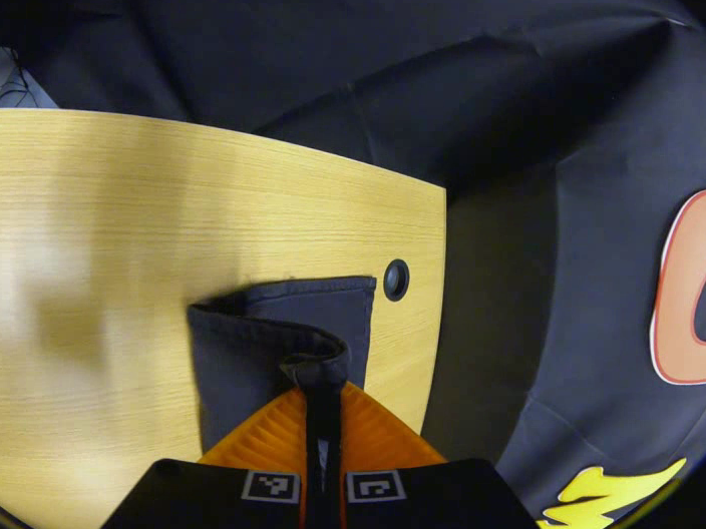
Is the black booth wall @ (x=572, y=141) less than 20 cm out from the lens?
No
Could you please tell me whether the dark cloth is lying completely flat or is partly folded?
Partly folded over
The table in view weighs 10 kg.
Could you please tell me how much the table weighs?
The table weighs 10 kg.
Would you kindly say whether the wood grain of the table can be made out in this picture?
Yes, it's visible
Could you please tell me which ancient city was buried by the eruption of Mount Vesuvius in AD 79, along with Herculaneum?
Pompeii
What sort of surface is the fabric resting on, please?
A light wood-grain tabletop
